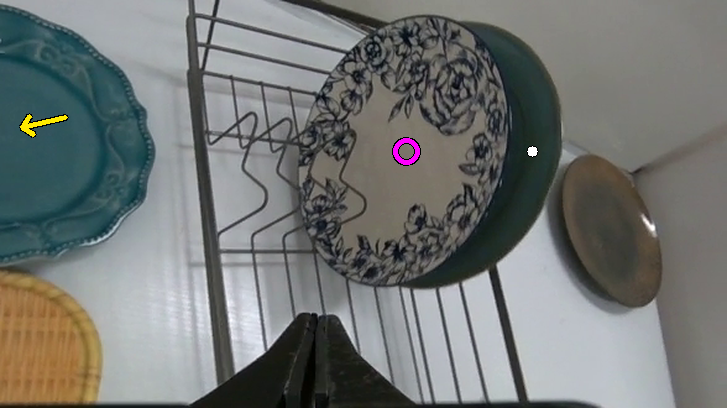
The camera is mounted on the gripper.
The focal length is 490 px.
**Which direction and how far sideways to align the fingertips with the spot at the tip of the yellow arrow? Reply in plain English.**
22.7 centimeters to the left to line up with the spot at the tip of the yellow arrow.

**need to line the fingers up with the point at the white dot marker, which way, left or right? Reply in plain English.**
It's right for the point at the white dot marker.

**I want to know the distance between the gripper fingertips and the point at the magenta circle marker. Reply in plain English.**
I estimate 27.2 centimeters.

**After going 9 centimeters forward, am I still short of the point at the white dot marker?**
Yes.

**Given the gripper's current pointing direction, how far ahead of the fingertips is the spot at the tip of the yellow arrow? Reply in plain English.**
22.7 centimeters or so.

